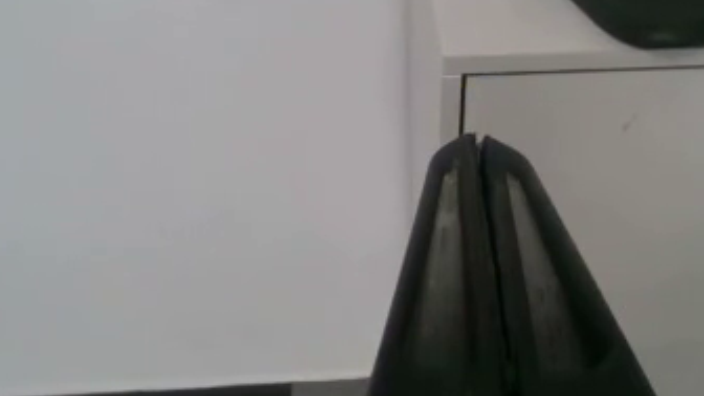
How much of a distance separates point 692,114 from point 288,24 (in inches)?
14.15

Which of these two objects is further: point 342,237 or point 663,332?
point 342,237

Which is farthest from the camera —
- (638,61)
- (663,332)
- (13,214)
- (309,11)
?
(13,214)

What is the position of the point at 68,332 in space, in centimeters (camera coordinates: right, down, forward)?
(-33.0, 15.6, 84.1)

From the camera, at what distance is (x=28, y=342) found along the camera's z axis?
85.5cm

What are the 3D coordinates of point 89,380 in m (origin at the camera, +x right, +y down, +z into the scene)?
(-0.330, 0.230, 0.907)

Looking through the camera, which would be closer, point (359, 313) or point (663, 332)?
point (663, 332)

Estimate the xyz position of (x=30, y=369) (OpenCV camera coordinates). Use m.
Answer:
(-0.393, 0.211, 0.890)

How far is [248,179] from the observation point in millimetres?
687

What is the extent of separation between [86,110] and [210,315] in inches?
11.69

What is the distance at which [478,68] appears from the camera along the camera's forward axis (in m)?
0.287

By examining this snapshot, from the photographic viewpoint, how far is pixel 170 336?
33.55 inches

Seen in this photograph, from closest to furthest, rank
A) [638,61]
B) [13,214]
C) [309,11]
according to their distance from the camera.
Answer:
[638,61] → [309,11] → [13,214]

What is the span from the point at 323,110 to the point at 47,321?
1.440 ft

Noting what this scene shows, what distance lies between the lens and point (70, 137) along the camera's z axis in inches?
25.77

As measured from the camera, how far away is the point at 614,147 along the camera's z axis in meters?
0.319

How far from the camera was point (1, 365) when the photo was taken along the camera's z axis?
88.2 cm

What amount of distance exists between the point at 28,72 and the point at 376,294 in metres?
0.418

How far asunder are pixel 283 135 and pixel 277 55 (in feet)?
0.275

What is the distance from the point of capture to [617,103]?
30.1 centimetres

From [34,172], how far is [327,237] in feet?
0.943

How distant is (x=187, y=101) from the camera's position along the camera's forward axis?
0.629 m
